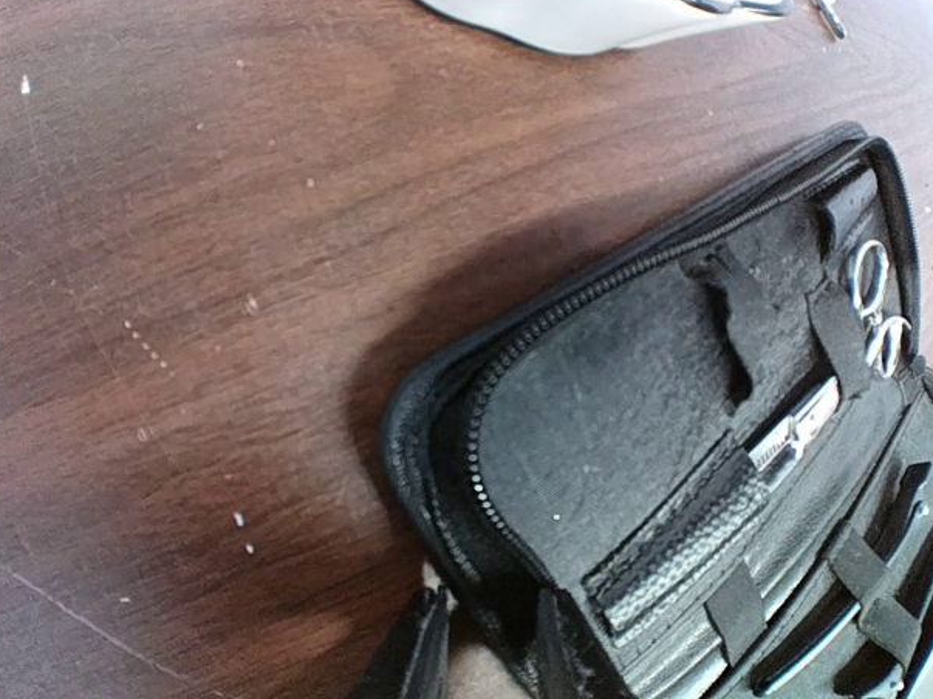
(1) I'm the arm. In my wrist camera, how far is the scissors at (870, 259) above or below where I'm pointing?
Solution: 5.1 cm up
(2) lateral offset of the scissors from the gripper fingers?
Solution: 13.9 cm to the right
